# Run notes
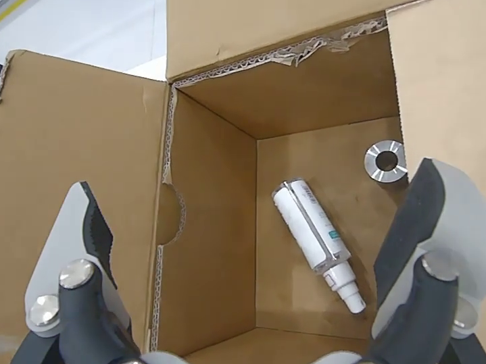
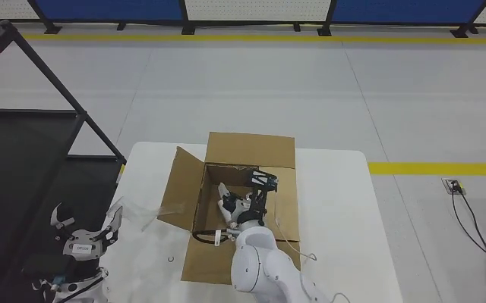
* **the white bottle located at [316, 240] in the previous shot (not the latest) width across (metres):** 0.04
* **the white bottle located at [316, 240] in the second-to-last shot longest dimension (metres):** 0.14
